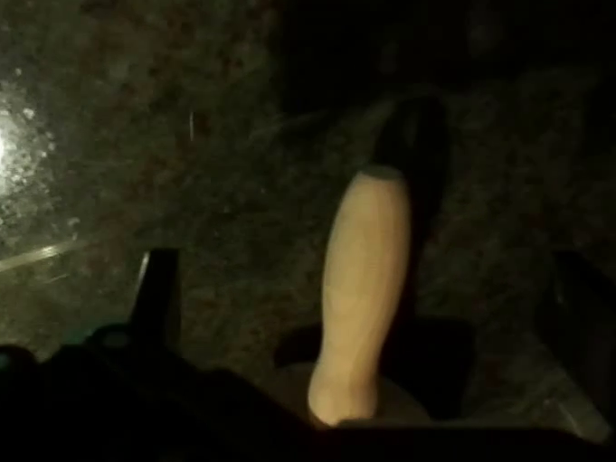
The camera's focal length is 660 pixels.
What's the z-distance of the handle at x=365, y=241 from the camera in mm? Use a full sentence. The range from the camera to the handle at x=365, y=241 is 178 millimetres.
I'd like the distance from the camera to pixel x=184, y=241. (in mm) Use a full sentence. From the viewpoint of this photo, pixel x=184, y=241 is 222 millimetres away.
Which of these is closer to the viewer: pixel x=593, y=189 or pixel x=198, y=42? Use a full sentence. Depth-wise, of pixel x=593, y=189 and pixel x=198, y=42, the nearer is pixel x=198, y=42.
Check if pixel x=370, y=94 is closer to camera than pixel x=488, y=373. Yes.
